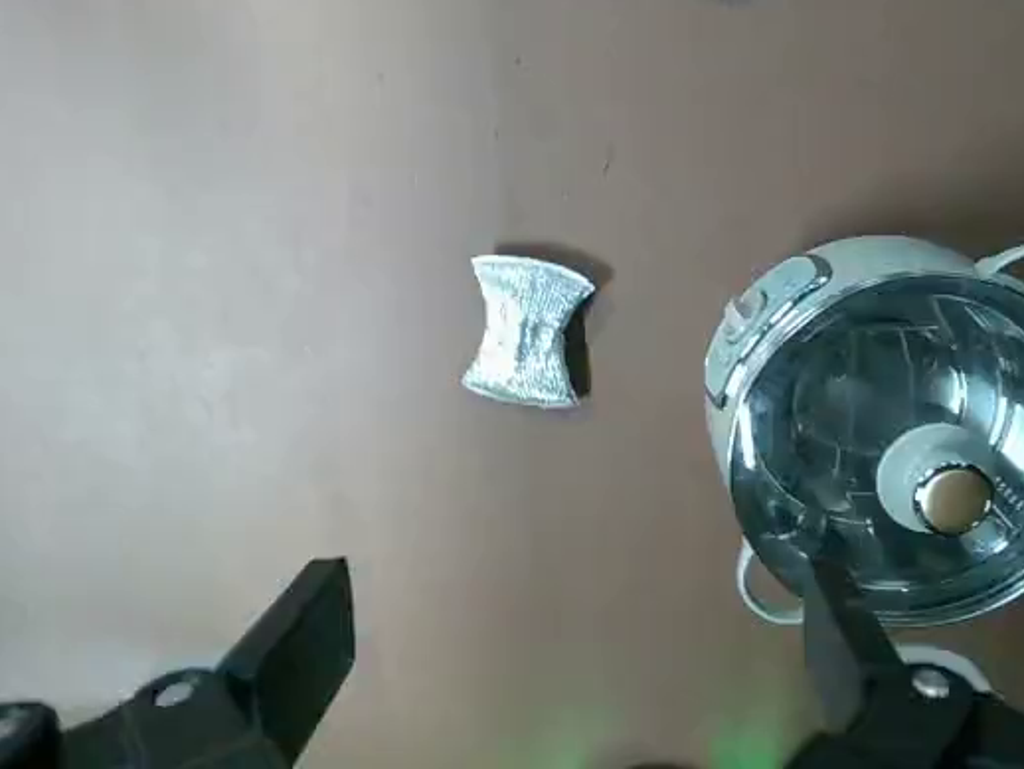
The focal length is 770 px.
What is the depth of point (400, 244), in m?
0.592
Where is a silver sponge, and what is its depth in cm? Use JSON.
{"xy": [524, 331], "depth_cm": 58.5}
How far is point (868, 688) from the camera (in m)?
0.102
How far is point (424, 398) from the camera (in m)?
0.620
